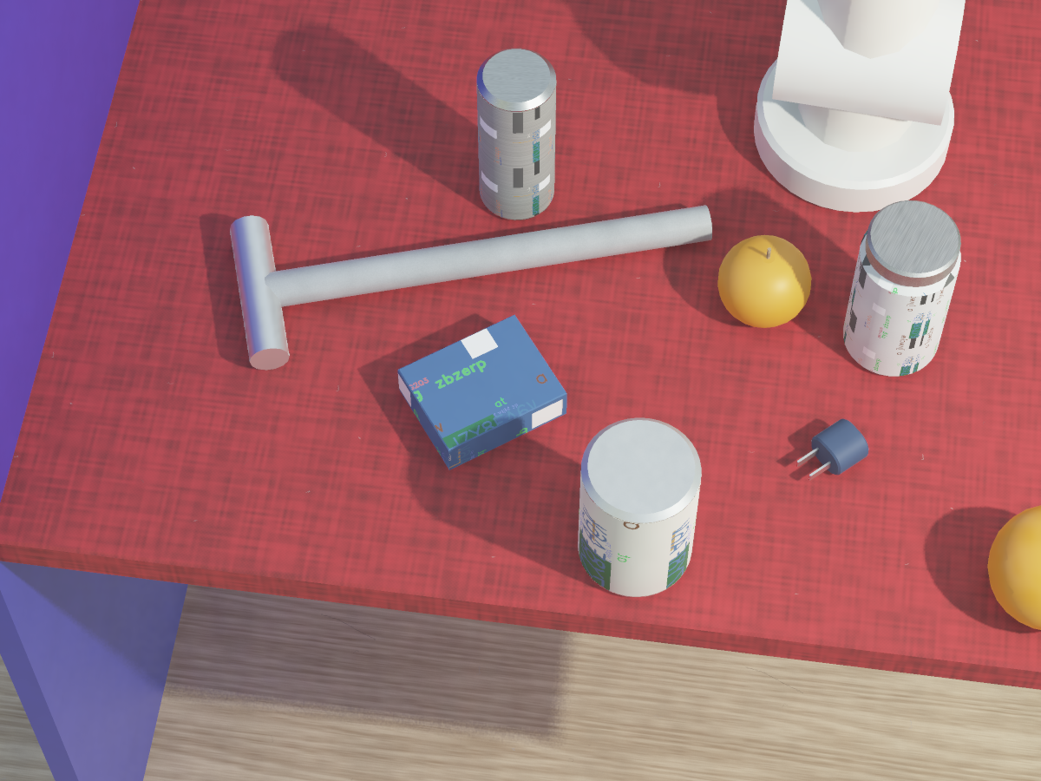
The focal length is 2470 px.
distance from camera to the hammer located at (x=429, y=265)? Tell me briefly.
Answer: Somewhere near 169 centimeters.
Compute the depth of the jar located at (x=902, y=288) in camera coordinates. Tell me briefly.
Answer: About 158 centimeters from the camera.
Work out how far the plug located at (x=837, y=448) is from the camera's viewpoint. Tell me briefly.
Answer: 162 centimeters or so.
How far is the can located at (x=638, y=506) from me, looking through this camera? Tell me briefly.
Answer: About 150 centimeters.
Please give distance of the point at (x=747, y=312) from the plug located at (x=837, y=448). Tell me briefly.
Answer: Close to 11 centimeters.
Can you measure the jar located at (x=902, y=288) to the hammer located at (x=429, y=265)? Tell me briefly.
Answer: approx 33 centimeters
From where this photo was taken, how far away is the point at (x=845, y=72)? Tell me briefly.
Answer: Estimated at 164 centimeters.
